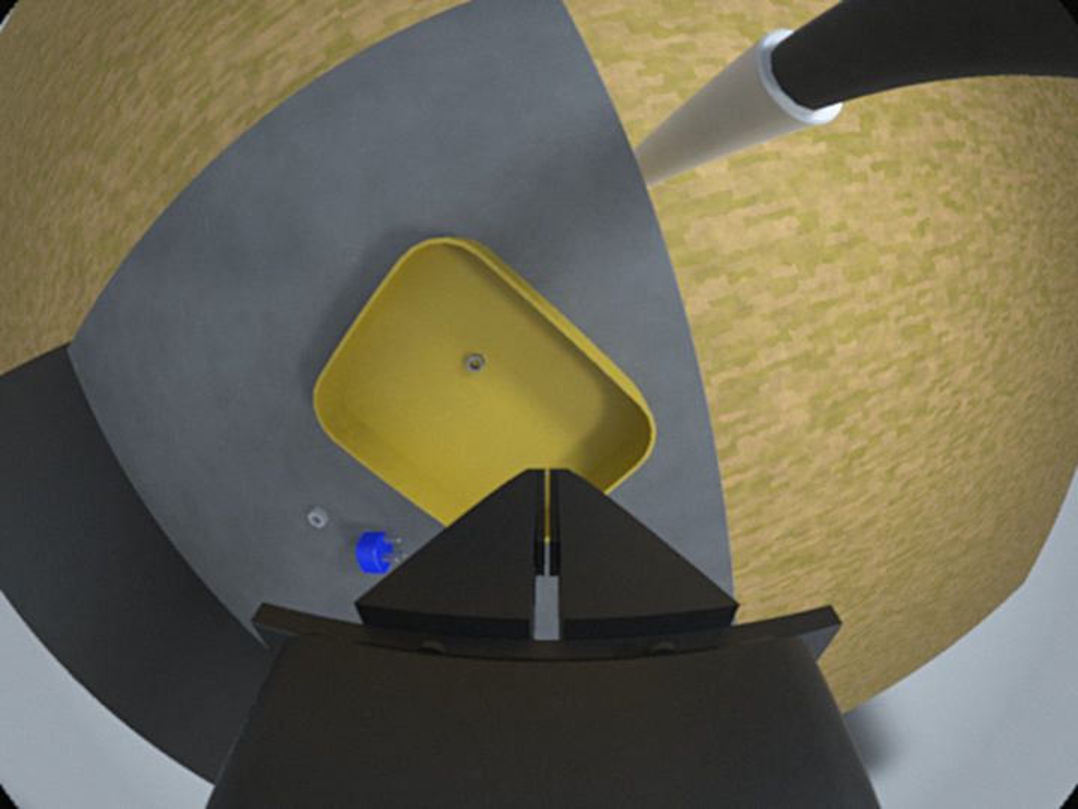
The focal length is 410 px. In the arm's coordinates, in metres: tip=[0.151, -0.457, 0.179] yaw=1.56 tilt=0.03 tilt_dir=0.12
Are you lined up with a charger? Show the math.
Charger: pixel (376, 552)
Spot straight below the gripper: (546, 322)
Gap right in the picture ≈ -0.173 m
Gap up in the picture ≈ -0.220 m
Picture right, in the arm's axes = (cos(yaw), sin(yaw)) = (cos(1.56), sin(1.56)) = (0.011, 1.000)
Picture up, in the arm's axes = (-sin(yaw), cos(yaw)) = (-1.000, 0.011)
Move = gap right × picture right + gap up × picture up = -0.173 × (0.011, 1.000) + (-0.220) × (-1.000, 0.011) = (0.218, -0.175) m
New position = tip + move = (0.151, -0.457) + (0.218, -0.175) = (0.369, -0.632) m
Distance to move = √(0.218² + (-0.175)²) = 0.280 m
Lined up (within 0.02 m)? 0.280 ≥ 0.02, so no
